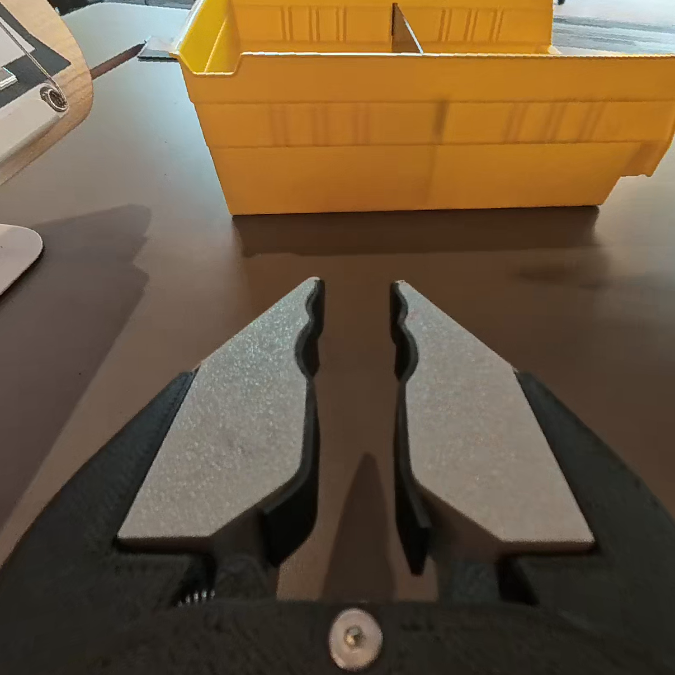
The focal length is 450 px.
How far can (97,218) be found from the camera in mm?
307

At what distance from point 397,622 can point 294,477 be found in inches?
1.08

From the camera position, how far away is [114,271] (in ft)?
0.895

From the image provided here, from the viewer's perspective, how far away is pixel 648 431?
0.197 m

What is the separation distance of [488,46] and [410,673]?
0.481m

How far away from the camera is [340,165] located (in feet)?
0.906

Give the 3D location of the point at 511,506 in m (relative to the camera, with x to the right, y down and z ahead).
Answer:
(0.027, 0.025, 0.067)

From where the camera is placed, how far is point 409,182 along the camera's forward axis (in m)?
0.289

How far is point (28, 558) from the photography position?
0.065m

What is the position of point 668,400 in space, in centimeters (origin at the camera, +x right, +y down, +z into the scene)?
(15.9, 2.9, 20.8)

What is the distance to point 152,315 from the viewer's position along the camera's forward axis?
0.249 metres

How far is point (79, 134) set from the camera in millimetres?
387

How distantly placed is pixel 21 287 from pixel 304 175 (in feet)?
0.573

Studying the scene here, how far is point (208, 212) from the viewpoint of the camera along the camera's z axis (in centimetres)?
31.1

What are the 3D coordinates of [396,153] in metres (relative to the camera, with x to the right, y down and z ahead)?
(0.038, -0.114, 0.270)
